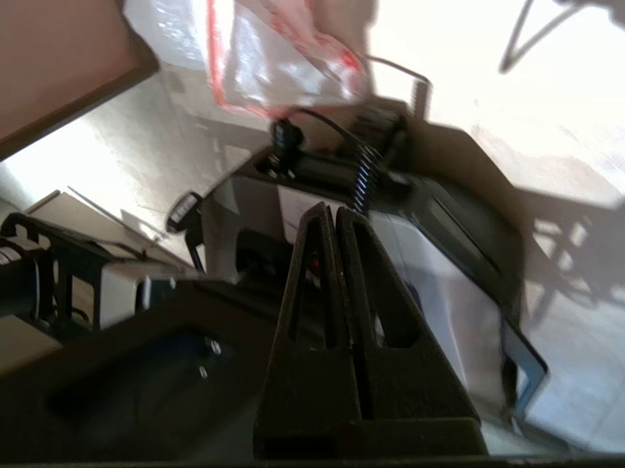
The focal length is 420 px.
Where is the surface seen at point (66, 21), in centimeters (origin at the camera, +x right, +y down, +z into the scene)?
(-39.8, -34.4, 66.3)

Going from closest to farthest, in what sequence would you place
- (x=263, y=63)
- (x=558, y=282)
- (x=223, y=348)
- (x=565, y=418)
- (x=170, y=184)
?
(x=223, y=348) → (x=263, y=63) → (x=558, y=282) → (x=565, y=418) → (x=170, y=184)

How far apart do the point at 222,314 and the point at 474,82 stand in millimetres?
440

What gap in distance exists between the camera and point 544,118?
54.7cm

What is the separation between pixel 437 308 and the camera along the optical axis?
491 millimetres

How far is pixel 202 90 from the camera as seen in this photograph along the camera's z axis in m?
0.82

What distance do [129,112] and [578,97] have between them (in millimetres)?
903

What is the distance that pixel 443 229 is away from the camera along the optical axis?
0.46 meters

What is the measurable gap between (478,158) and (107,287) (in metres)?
0.54

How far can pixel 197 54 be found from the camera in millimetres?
610

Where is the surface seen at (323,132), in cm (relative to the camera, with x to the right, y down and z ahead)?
(1.7, -17.2, 71.1)

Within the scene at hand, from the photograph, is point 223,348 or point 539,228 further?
point 539,228

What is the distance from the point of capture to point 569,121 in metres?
0.54

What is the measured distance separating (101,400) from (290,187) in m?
0.29

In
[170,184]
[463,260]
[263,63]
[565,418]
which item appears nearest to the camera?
[463,260]

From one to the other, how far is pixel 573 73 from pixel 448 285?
11.67 inches

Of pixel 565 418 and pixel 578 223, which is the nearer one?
pixel 578 223

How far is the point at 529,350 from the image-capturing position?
53.9 cm

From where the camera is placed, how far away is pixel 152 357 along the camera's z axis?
345mm

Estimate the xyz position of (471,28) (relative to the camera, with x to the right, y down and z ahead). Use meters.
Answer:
(0.196, -0.254, 0.520)

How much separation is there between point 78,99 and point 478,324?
0.73 metres

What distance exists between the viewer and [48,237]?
1.732 feet

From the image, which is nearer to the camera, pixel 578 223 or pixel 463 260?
pixel 463 260
